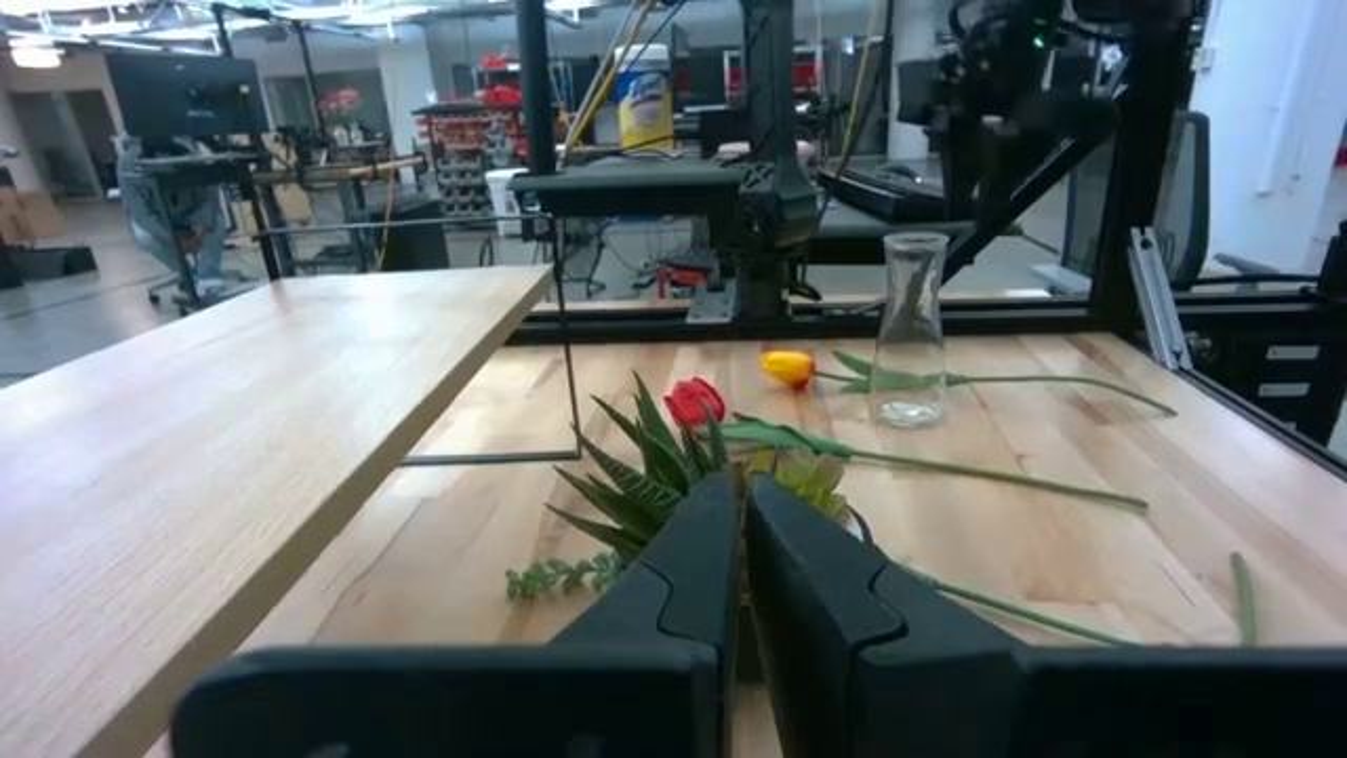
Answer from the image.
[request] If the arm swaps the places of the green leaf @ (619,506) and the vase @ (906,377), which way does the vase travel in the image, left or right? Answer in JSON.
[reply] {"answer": "left"}
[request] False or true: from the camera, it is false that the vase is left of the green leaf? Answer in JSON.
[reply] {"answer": "true"}
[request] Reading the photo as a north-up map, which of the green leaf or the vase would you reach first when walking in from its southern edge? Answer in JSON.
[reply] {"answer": "the green leaf"}
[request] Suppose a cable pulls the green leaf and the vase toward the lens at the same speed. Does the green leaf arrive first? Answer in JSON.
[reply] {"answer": "yes"}
